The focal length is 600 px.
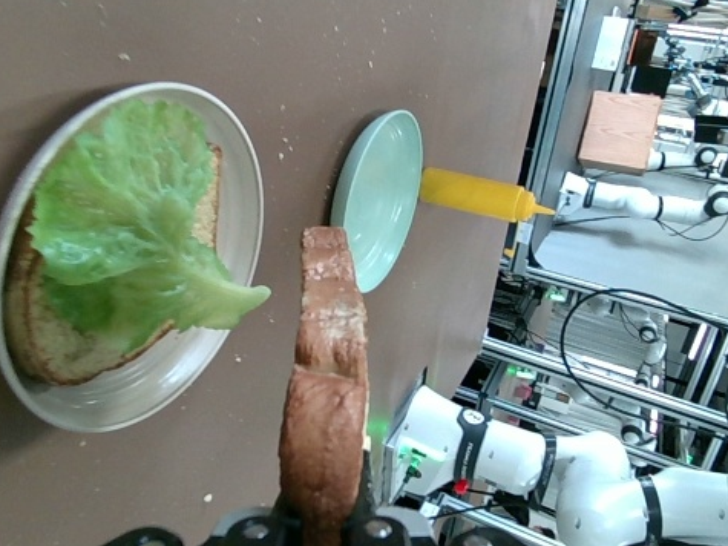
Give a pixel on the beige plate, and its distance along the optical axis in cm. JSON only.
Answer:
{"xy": [238, 252], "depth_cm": 41.9}

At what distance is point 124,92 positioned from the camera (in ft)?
0.975

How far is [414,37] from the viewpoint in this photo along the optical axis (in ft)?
2.148

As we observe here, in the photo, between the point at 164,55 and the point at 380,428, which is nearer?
the point at 164,55

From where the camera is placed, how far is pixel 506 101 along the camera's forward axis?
117.1cm

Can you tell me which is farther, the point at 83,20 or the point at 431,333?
the point at 431,333

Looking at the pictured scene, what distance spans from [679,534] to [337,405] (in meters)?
1.005

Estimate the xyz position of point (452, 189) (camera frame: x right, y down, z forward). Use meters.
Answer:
(0.117, -0.110, 0.776)

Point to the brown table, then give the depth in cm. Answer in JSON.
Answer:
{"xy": [333, 52], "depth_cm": 50.2}

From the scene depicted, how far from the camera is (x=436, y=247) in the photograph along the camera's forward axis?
3.213ft

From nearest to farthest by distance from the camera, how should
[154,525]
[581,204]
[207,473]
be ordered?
1. [154,525]
2. [207,473]
3. [581,204]

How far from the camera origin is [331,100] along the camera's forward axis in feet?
1.716

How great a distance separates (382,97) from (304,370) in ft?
1.727

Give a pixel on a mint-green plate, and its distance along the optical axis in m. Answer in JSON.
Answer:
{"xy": [386, 183], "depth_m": 0.678}

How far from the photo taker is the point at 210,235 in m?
0.387

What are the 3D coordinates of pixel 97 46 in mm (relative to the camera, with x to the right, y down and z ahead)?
(-133, -113, 292)

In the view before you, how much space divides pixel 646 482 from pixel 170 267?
0.908 metres

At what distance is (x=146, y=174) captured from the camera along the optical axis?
0.304 m

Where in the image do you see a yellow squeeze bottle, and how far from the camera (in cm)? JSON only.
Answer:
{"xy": [478, 195], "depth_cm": 76.7}

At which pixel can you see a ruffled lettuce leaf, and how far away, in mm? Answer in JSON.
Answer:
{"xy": [126, 221], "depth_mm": 289}

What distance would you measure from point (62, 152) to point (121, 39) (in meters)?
0.076

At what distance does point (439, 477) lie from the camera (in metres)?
1.066
